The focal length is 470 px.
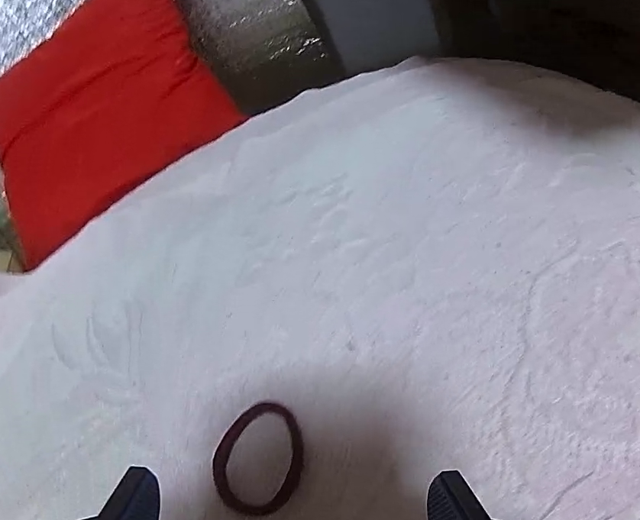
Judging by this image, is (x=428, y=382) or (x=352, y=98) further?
(x=352, y=98)

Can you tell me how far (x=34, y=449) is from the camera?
0.876ft

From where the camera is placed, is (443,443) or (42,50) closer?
(443,443)

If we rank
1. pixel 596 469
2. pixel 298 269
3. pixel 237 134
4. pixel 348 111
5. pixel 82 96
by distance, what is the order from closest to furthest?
pixel 596 469, pixel 298 269, pixel 348 111, pixel 237 134, pixel 82 96

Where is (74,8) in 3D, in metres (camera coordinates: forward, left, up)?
(0.658, 0.408, 0.466)

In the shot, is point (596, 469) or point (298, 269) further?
point (298, 269)

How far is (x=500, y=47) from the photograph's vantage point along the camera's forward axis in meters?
0.73

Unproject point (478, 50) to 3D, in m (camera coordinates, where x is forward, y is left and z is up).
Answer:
(0.794, -0.298, 0.408)

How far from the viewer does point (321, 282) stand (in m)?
0.27

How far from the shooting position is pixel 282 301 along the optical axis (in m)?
0.27

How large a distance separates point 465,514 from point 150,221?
16.62 inches

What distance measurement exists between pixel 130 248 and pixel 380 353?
11.62 inches

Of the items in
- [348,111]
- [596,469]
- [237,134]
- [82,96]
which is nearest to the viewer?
[596,469]

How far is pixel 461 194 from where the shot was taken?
0.915 ft

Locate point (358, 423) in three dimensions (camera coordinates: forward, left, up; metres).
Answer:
(0.196, -0.018, -0.071)

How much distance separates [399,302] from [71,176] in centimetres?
58.4

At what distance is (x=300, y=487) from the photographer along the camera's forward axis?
0.18m

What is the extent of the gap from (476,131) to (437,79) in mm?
121

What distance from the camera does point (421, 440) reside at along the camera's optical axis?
0.18 meters

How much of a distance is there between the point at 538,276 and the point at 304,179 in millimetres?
207

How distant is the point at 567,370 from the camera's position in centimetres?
17.1

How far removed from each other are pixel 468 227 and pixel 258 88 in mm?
691

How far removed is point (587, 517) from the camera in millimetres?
126
